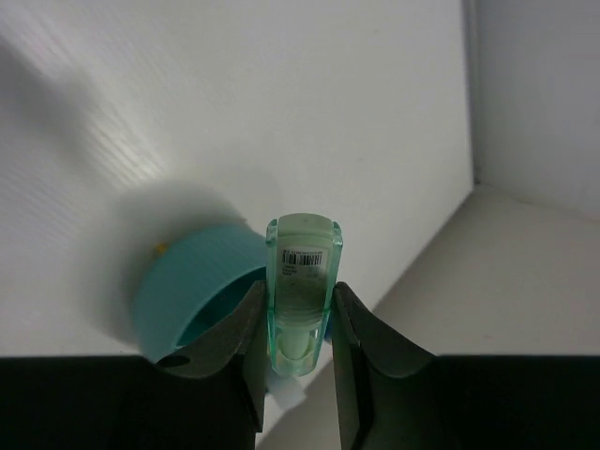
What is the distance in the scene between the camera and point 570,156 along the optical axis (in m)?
0.58

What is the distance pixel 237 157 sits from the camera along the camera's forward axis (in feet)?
1.07

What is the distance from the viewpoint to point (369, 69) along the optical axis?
0.39 metres

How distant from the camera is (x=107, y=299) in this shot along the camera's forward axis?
300mm

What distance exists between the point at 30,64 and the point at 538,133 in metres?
0.65

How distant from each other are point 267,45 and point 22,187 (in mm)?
206

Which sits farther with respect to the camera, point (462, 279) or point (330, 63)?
point (462, 279)

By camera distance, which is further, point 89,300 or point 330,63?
point 330,63

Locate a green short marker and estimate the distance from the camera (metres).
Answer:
[302,272], 0.121 metres

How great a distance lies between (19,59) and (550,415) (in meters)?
0.28

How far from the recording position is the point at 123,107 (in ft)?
0.82

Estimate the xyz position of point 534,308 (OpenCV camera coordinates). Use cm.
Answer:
(36.4, 12.7, 58.3)

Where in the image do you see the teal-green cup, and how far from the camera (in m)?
(184, 291), 0.255 m

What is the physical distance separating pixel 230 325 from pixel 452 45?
1.635 ft

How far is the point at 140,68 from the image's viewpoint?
0.809 feet

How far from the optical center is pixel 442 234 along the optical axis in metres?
0.72

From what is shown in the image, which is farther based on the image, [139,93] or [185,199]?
[185,199]

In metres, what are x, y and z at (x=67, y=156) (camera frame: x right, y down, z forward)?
(-0.157, -0.048, 0.239)

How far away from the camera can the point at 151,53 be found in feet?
0.81
